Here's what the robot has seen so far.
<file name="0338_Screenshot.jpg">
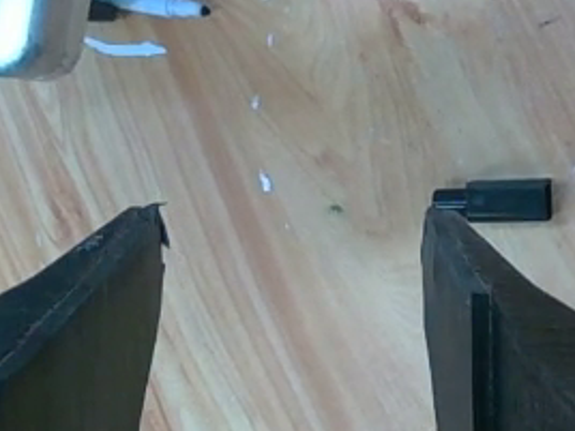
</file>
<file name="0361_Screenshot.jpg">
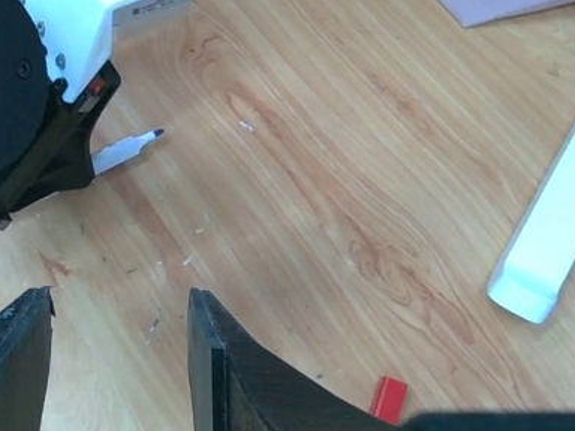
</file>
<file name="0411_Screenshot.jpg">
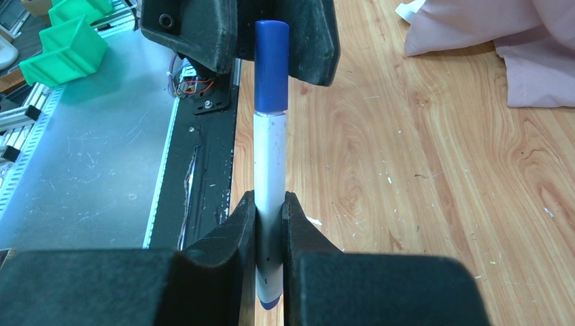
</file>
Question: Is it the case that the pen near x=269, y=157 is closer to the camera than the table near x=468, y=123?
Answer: yep

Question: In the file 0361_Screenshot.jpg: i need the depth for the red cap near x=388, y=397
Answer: roughly 35.1 cm

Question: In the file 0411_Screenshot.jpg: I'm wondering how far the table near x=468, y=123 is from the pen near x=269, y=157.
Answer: roughly 34.0 cm

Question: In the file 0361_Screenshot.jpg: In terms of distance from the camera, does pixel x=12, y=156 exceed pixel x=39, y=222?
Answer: nope

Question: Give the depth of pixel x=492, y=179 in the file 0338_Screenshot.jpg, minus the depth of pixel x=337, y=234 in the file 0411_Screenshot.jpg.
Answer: -6.6 cm

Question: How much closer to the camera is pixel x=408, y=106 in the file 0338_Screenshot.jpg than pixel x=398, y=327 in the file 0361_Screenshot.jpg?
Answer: 9.6 cm

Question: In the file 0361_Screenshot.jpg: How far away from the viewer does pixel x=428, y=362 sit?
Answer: roughly 37.1 cm

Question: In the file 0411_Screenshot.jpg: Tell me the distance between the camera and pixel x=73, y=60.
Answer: roughly 63.4 cm

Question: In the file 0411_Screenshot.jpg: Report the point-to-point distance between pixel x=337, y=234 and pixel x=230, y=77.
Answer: roughly 33.3 cm

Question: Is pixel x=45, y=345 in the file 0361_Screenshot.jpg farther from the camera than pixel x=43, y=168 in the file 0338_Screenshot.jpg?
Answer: nope

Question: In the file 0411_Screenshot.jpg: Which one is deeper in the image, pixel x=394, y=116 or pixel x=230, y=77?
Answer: pixel x=230, y=77

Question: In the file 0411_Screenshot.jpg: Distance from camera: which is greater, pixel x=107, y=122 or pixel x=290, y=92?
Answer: pixel x=107, y=122

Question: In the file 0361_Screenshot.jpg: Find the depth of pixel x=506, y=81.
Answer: roughly 44.5 cm

